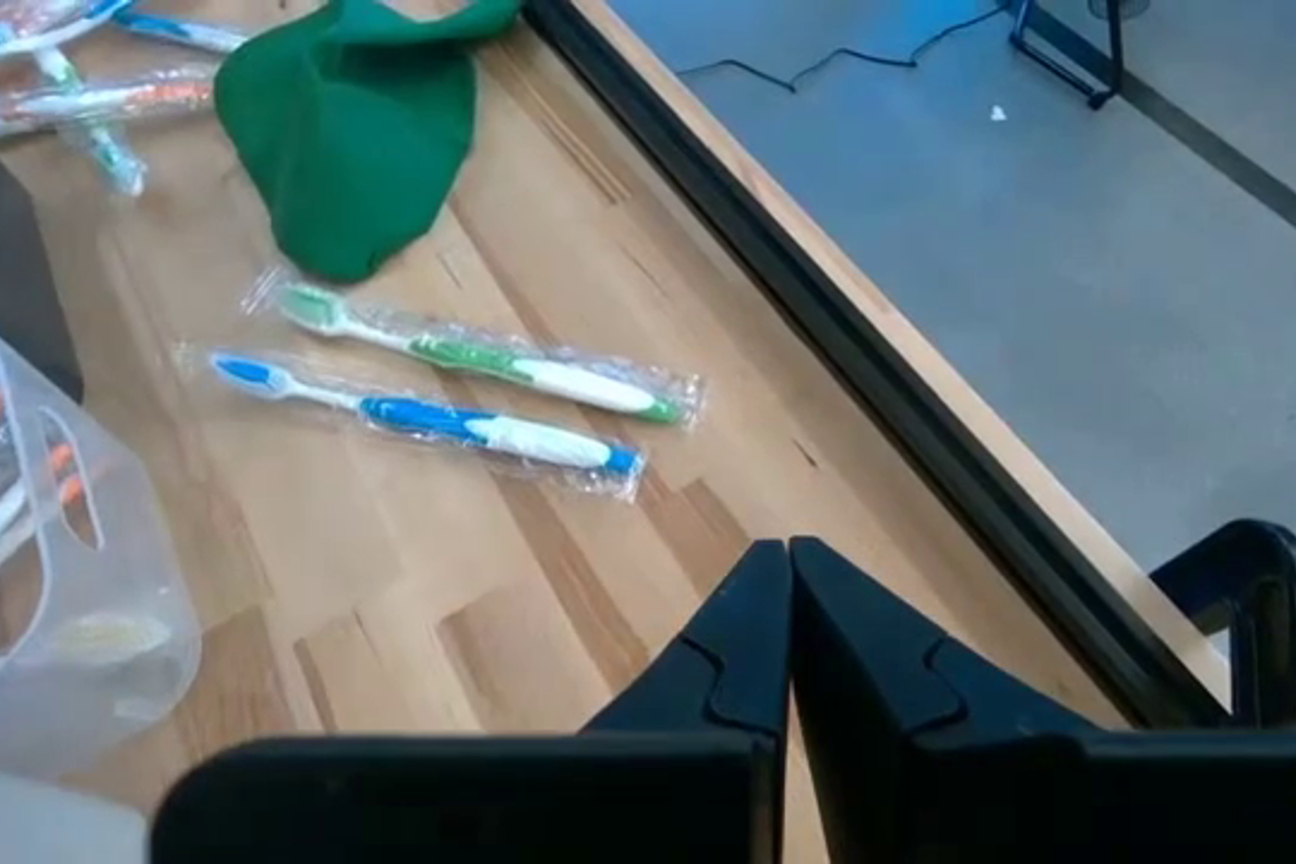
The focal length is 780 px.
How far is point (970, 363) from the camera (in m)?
1.352
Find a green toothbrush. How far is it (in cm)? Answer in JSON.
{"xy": [315, 310], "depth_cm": 34.3}
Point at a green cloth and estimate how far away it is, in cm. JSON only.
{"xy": [342, 94], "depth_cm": 35.3}
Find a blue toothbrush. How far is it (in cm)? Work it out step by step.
Location: (486, 430)
Edges: (212, 368), (642, 467)
Size in pixels = sqrt((642 - 212)**2 + (467 - 368)**2) = 441 px
True size ~ 18.7 cm
Depth = focal length * true size / size in pixels = 780 * 18.7 / 441 = 33.1 cm
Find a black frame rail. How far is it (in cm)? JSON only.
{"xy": [1136, 670], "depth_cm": 25.5}
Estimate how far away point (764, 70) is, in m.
1.729
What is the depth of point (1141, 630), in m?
0.257
